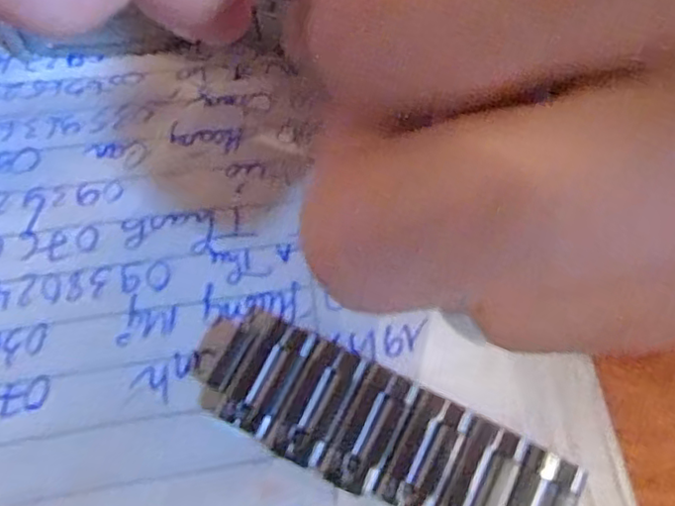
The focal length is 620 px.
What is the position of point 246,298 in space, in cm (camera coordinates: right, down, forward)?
(-1.2, 0.6, 8.6)

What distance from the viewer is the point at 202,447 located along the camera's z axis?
0.08 metres

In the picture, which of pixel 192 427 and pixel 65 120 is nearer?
pixel 192 427

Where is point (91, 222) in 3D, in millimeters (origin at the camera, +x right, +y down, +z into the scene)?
(-34, -4, 92)

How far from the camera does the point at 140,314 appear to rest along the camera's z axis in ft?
0.28

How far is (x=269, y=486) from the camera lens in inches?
2.99

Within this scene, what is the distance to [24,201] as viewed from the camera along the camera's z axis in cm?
9.4

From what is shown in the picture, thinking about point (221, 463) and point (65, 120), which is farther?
point (65, 120)

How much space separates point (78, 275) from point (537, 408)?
6.3 cm

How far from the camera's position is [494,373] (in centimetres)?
8.0

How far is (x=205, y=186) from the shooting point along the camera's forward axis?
9.4 centimetres

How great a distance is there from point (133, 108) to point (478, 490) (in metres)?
0.07

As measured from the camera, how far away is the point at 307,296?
0.281 feet

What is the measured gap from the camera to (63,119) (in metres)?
0.10

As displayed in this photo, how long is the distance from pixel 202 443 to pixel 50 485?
17mm

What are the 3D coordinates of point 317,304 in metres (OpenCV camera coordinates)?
(-0.002, 0.007, 0.085)

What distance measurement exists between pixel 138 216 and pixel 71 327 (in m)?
0.02

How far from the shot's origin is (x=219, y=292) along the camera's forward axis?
8.6 cm

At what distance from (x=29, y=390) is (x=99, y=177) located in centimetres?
3.1

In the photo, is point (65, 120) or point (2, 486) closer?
point (2, 486)
